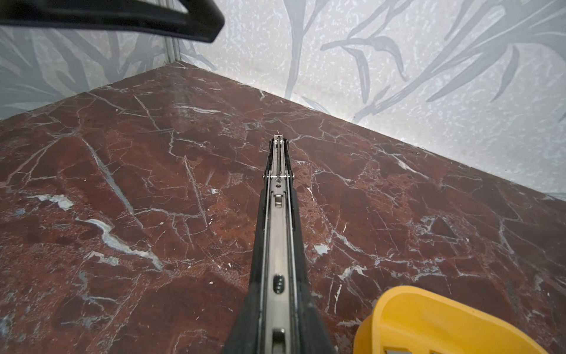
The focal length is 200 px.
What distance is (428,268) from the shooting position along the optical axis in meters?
0.275

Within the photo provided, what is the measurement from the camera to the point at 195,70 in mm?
583

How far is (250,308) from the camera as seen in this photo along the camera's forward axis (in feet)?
0.208

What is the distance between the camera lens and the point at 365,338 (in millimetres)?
171

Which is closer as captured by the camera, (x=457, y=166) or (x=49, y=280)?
(x=49, y=280)

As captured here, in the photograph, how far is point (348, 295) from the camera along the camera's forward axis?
0.232 meters

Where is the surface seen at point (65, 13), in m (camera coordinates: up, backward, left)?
(0.056, -0.072, 0.076)

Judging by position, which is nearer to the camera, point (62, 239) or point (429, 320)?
point (429, 320)

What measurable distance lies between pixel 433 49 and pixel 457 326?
0.475 meters

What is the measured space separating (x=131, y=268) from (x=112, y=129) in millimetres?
262

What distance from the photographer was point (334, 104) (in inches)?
21.82

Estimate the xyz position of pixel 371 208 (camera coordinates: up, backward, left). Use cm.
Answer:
(-4.7, -33.2, -16.0)

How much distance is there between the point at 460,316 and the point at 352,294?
0.095 m

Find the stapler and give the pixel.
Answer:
[277,229]

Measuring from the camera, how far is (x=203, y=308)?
0.201 meters

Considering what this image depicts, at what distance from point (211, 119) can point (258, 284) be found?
16.03 inches

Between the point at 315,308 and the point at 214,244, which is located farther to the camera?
the point at 214,244

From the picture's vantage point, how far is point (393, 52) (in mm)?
445
